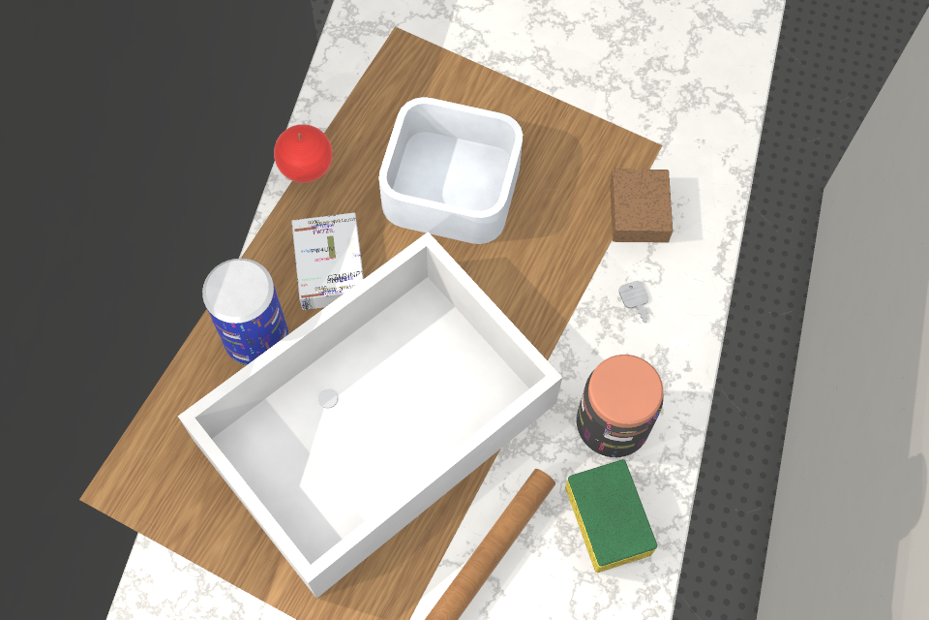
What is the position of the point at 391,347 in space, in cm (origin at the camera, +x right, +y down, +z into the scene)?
(-7.4, 3.8, 123.1)

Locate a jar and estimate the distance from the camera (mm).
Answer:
(619, 405), 1103 mm

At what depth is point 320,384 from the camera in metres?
1.215

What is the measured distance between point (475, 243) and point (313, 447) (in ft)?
0.905

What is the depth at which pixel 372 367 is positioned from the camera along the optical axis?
1222mm

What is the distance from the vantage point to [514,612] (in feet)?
3.708

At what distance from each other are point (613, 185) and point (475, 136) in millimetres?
159

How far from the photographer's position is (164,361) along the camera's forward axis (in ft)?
6.243

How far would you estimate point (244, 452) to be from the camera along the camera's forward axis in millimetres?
1185

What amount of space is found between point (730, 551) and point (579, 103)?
1028 millimetres

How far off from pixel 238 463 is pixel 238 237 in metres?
1.012

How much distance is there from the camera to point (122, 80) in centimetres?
149.3

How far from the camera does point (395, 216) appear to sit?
1.272 metres

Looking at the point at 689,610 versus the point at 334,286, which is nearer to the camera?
the point at 334,286

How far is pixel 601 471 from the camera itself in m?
1.147

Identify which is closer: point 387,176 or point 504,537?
point 504,537

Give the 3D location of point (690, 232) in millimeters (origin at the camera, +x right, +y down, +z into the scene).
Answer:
(241, -83, 1291)

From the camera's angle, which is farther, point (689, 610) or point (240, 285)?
point (689, 610)
